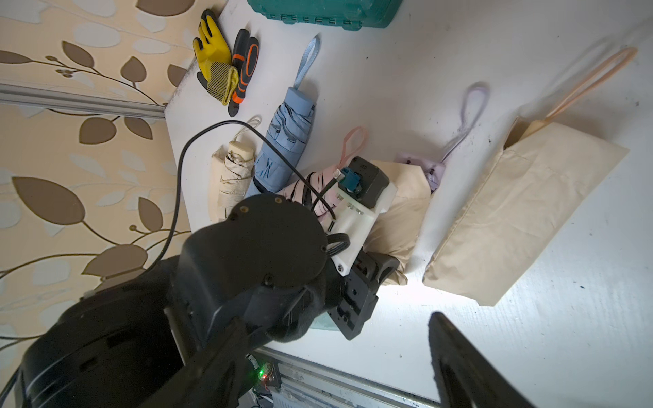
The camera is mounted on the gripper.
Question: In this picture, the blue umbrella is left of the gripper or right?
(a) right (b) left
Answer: (b) left

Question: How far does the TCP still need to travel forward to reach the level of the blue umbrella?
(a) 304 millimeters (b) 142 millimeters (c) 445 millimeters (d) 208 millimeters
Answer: (a) 304 millimeters

